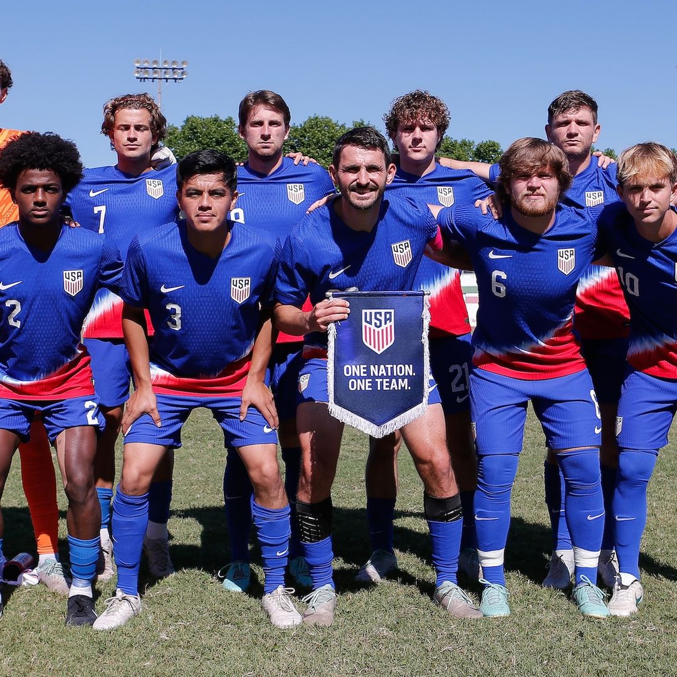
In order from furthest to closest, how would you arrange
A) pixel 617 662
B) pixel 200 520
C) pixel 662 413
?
pixel 200 520, pixel 662 413, pixel 617 662

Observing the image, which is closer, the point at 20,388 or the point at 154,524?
the point at 20,388

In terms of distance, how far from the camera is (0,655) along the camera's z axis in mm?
3939

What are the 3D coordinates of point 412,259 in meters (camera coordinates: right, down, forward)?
(0.37, -0.39, 4.44)

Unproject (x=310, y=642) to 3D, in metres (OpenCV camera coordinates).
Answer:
(-0.13, 1.39, 4.06)

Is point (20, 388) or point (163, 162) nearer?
point (20, 388)

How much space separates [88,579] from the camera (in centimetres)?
438

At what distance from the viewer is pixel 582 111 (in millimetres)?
5008

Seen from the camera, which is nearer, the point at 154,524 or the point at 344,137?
the point at 344,137

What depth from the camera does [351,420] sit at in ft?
13.7

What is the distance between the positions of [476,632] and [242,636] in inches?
42.8

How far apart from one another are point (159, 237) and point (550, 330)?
1.96m

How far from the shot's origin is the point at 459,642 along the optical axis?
4.01 meters

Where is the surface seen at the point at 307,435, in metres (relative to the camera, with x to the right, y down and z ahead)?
(-0.15, 0.47, 4.30)

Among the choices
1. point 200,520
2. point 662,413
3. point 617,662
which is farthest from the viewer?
point 200,520

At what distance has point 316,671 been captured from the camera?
12.4ft

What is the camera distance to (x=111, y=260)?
4.41m

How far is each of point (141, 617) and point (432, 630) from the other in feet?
4.64

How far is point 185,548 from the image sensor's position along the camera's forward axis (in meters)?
5.75

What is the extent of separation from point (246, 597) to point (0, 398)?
5.31 feet

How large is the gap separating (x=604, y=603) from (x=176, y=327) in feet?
8.26

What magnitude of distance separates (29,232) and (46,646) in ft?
6.32

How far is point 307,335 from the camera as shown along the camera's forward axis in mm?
4590
